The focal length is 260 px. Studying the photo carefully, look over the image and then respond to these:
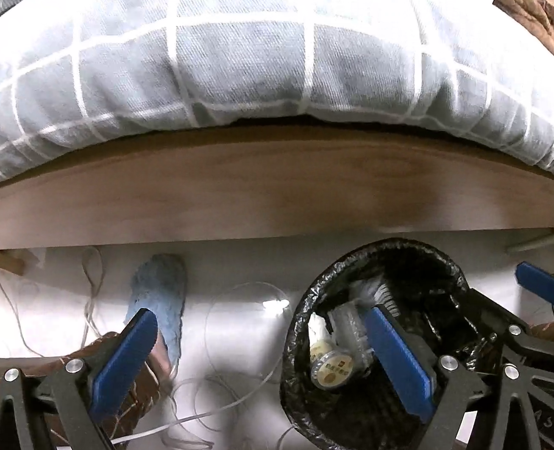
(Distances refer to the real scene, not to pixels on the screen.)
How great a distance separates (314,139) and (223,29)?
0.087 meters

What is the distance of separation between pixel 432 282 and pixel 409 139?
252 mm

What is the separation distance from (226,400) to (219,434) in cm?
8.4

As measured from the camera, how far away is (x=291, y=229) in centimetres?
27.8

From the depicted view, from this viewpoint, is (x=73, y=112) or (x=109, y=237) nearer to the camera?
(x=73, y=112)

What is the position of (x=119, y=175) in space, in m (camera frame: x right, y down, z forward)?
(-0.108, -0.036, 0.155)

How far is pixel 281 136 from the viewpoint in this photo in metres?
0.144

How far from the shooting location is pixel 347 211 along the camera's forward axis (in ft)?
0.791

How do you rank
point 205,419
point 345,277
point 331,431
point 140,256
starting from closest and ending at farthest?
point 331,431
point 345,277
point 205,419
point 140,256

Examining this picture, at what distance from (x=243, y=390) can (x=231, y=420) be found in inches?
2.97

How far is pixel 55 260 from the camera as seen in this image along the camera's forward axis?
0.507 metres

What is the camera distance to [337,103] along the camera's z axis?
9.4 cm

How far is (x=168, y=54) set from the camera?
7.4 centimetres

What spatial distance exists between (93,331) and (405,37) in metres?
0.674

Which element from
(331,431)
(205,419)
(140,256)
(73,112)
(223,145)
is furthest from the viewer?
(140,256)

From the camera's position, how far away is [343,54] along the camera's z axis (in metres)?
0.078

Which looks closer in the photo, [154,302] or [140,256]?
[154,302]

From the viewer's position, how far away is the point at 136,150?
13.6 centimetres

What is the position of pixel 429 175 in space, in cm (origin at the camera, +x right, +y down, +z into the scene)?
(12.3, -4.1, 18.3)

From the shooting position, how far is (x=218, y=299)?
0.508m

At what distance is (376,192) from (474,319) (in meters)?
0.245

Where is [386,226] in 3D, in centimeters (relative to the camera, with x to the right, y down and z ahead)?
(12.9, 0.1, 28.7)

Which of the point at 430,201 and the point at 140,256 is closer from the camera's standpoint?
the point at 430,201
